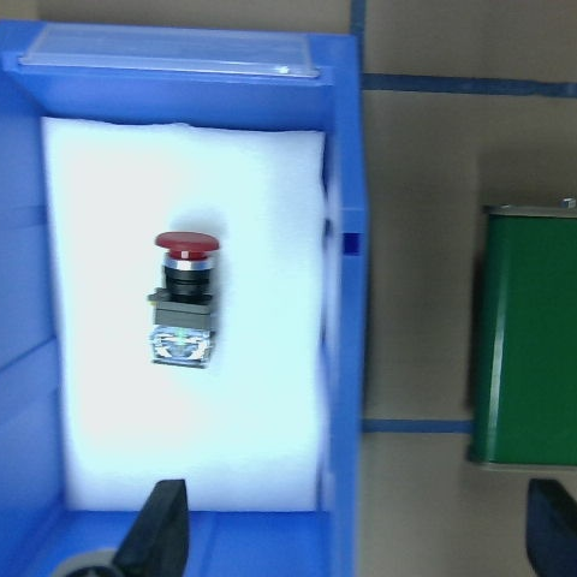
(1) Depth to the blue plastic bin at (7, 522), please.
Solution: 318mm.
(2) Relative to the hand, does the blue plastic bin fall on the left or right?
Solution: Left, I think.
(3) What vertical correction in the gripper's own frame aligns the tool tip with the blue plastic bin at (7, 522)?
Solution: Shift 92mm down.
